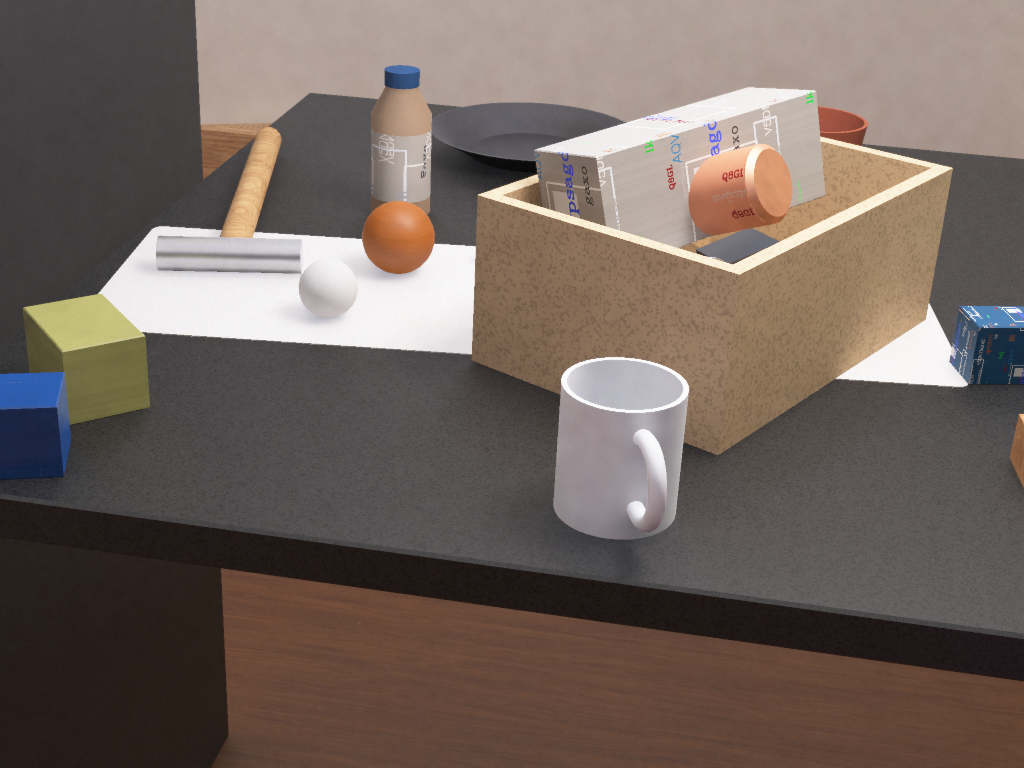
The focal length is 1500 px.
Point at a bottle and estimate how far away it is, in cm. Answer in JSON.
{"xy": [401, 141], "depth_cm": 126.4}
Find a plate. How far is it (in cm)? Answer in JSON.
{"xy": [515, 130], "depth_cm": 154.0}
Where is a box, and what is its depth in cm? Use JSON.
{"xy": [89, 355], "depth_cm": 91.3}
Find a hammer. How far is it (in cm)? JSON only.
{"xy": [238, 227], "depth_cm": 118.3}
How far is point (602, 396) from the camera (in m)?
0.868
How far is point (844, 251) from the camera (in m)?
0.983
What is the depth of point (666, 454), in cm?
81.9
